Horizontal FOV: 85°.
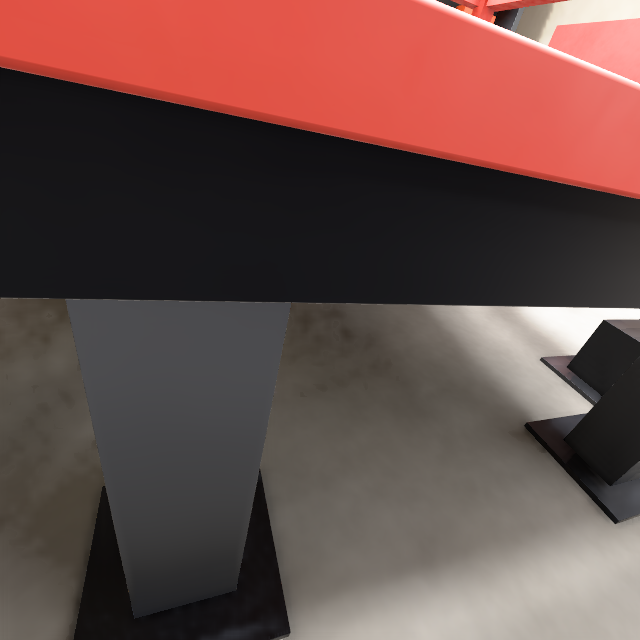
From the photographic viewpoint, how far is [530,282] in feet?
0.71

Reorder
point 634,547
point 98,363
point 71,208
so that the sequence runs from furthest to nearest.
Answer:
point 634,547, point 98,363, point 71,208

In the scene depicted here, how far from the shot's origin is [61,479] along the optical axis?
0.81 meters

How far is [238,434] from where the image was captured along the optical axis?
41.7cm

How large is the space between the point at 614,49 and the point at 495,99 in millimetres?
4252

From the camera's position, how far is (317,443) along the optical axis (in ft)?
3.41

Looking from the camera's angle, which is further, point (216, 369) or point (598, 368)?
point (598, 368)

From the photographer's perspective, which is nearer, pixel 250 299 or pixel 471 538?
pixel 250 299

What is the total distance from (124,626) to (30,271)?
0.77 meters

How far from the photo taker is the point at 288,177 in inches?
5.35

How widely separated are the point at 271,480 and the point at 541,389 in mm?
1251

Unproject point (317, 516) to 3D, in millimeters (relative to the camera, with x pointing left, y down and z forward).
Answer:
(6, 485, 860)

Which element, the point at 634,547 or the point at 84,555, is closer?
the point at 84,555

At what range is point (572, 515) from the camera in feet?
3.33

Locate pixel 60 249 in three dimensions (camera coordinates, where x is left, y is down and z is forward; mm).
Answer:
(94, -26, 126)

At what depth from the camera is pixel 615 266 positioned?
233 mm

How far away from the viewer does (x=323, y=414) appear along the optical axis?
113.8 centimetres

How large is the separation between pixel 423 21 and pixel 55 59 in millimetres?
74

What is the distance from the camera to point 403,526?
88.5 centimetres

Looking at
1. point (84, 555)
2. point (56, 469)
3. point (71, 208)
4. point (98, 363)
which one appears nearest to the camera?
point (71, 208)

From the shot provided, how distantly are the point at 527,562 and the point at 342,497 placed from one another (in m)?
0.48

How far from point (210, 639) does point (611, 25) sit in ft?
15.04

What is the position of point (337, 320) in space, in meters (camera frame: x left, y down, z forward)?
(-0.082, 0.002, 1.636)
